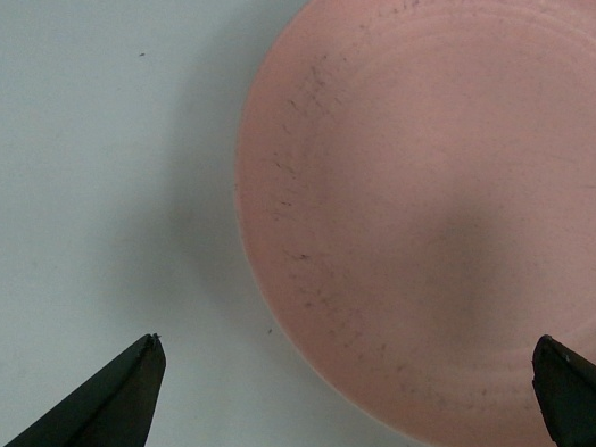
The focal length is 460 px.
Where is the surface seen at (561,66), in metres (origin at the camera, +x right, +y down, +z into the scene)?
(0.129, -0.077, 0.224)

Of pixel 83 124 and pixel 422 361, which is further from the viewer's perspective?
pixel 83 124

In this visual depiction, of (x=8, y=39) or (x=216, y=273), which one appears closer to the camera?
(x=216, y=273)

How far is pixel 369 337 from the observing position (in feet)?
0.62

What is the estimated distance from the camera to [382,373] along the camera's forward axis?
7.10 inches

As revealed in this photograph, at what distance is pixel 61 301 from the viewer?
200 millimetres

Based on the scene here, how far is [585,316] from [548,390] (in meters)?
0.13

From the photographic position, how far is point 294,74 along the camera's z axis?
206 millimetres

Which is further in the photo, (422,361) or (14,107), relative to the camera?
(14,107)

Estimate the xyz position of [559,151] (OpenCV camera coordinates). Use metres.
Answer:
(0.123, -0.034, 0.214)

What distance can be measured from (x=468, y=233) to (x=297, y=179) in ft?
0.27

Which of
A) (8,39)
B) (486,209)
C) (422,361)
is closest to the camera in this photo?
(422,361)

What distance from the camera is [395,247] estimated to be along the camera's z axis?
7.98 inches

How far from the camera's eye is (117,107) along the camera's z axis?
223mm

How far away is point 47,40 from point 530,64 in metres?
0.24

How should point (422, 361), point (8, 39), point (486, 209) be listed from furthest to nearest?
point (8, 39), point (486, 209), point (422, 361)

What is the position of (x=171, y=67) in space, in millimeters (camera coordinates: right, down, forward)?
(-63, -77, 228)

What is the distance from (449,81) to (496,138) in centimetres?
3.6

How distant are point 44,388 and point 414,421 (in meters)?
0.15

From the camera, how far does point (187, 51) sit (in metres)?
0.23

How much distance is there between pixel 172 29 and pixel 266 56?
2.63 inches

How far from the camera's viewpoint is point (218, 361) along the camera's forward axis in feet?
0.64

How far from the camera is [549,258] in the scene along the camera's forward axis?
0.20 metres
